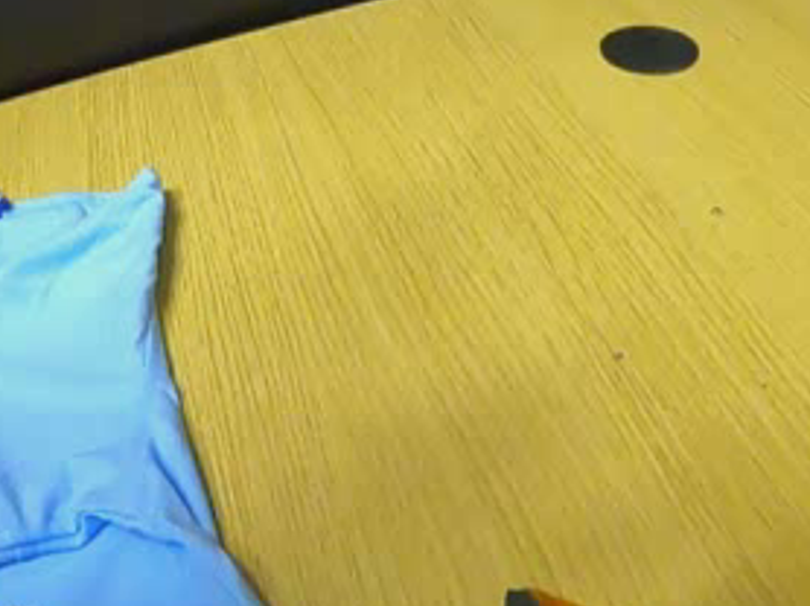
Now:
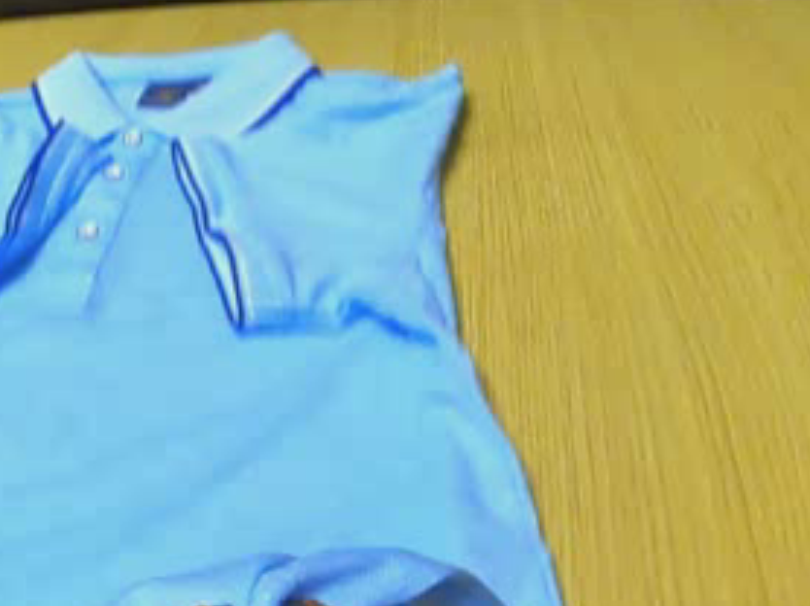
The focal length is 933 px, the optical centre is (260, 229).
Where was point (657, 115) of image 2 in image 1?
[385, 166]
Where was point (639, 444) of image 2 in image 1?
out of view
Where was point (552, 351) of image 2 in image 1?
[328, 518]
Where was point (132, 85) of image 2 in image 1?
out of view
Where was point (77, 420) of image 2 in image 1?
out of view
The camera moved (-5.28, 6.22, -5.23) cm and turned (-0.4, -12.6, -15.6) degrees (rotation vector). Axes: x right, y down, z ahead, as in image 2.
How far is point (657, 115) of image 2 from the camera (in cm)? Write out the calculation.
In image 1: (385, 166)
Lens distortion: too large to triangulate
Depth ≈ 46.0 cm
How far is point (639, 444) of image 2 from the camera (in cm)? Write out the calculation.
In image 1: out of view, so can't triangulate
Depth ≈ 28.5 cm
